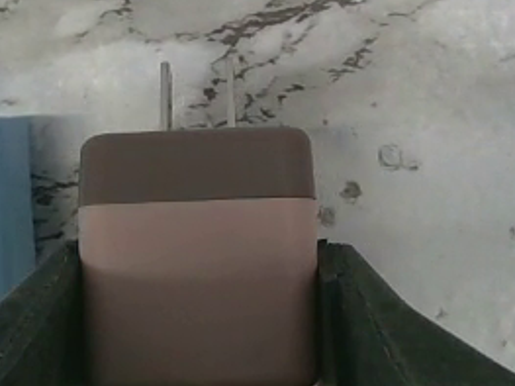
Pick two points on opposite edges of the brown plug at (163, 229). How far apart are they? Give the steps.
Actual span ~ 3.9 cm
Edge pixels: (81, 229), (316, 229)
Span in pixels = 316 - 81 = 235 px
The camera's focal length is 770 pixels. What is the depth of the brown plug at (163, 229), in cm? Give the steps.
Depth = focal length * actual span / span in pixels = 770 * 3.9 / 235 = 12.8 cm
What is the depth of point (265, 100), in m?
0.169
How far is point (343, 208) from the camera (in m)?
0.170
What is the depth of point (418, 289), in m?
0.170
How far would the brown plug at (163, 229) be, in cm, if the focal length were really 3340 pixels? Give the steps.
Depth = focal length * actual span / span in pixels = 3340 * 3.9 / 235 = 55.4 cm
